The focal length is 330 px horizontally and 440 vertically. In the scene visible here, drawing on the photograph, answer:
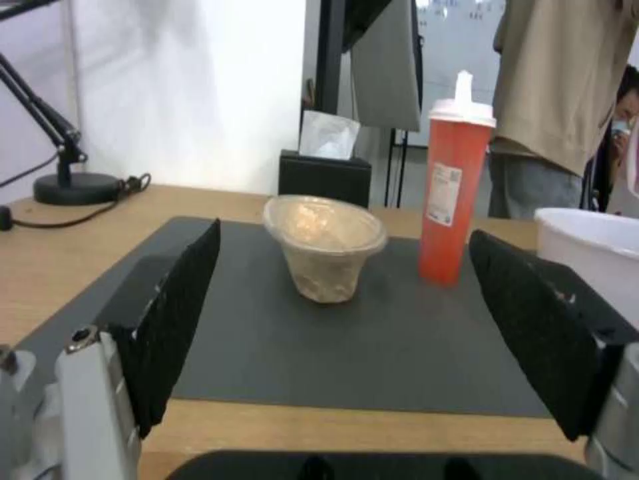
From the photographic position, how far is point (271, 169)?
0.83 m

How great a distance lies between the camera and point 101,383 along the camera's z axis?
0.06 meters

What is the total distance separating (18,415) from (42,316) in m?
0.33

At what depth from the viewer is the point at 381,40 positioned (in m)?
1.75

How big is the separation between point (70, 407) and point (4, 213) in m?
0.58

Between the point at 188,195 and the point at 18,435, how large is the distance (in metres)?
0.73

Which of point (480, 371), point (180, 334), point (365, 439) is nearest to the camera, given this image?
point (180, 334)

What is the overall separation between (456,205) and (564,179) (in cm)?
83.2

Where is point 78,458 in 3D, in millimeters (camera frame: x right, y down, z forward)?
(-41, 28, 55)

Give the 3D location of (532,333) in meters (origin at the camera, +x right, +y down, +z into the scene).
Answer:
(0.060, 0.019, 0.089)

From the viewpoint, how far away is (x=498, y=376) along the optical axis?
0.30m

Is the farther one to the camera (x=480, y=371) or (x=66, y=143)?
(x=66, y=143)

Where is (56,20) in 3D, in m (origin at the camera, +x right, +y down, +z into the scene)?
(-0.589, -0.372, 0.716)

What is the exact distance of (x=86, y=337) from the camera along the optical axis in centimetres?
7.4

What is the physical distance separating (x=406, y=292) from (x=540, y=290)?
34.9 cm

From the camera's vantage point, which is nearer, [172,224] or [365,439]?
[365,439]

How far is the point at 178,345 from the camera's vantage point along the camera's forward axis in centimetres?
9.7

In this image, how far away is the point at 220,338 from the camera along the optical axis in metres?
0.31

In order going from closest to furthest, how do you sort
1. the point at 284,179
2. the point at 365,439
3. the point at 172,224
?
the point at 365,439 → the point at 172,224 → the point at 284,179

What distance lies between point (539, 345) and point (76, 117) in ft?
3.17

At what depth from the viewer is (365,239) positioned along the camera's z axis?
419mm

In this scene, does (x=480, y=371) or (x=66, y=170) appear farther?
(x=66, y=170)

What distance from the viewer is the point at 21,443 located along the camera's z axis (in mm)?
64
